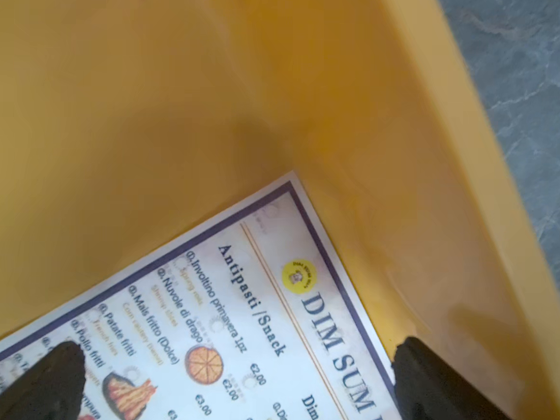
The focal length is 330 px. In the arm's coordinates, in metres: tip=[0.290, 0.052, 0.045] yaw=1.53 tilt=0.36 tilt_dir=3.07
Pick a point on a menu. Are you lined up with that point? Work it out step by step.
Menu: at (238, 375)
Going straight down, the gripper lands at: (239, 313)
Gap right in the picture ≈ -0.001 m
Gap up in the picture ≈ -0.025 m
Picture right, in the arm's axes = (cos(yaw), sin(yaw)) = (cos(1.53), sin(1.53)) = (0.041, 0.999)
Picture up, in the arm's axes = (-sin(yaw), cos(yaw)) = (-0.999, 0.041)
Move = gap right * picture right + gap up * picture up = -0.001 * (0.041, 0.999) + (-0.025) * (-0.999, 0.041) = (0.025, -0.002) m
Goal = tip + move = (0.290, 0.052) + (0.025, -0.002) = (0.315, 0.050) m
Distance to move = sqrt(0.025^2 + (-0.002)^2) = 0.025 m
Lined up (within 0.02 m)? 0.025 >= 0.02, so no
